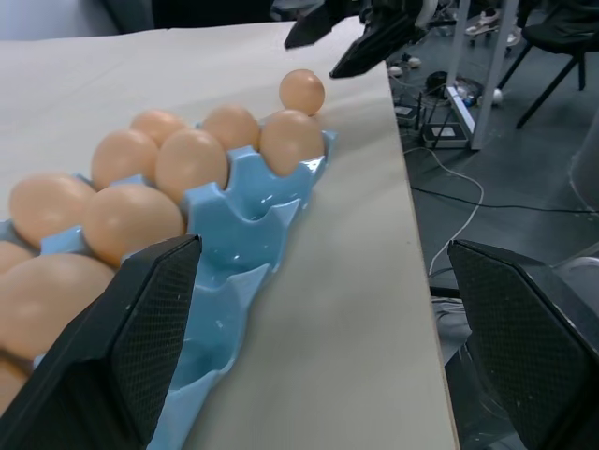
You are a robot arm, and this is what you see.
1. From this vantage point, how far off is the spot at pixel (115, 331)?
Approximately 2.3 in.
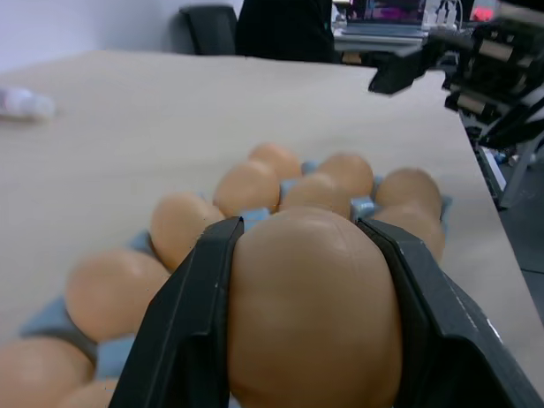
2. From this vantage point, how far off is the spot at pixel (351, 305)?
Approximately 2.5 in.
